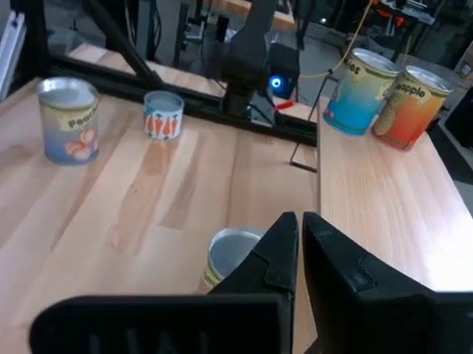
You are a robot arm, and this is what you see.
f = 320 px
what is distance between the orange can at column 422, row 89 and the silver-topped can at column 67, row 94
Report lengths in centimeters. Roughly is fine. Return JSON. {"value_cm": 45}
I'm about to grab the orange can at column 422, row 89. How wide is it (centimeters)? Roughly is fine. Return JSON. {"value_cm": 7}
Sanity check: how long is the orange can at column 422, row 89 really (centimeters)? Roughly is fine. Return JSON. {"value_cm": 11}
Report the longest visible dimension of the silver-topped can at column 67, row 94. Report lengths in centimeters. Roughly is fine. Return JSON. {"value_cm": 12}
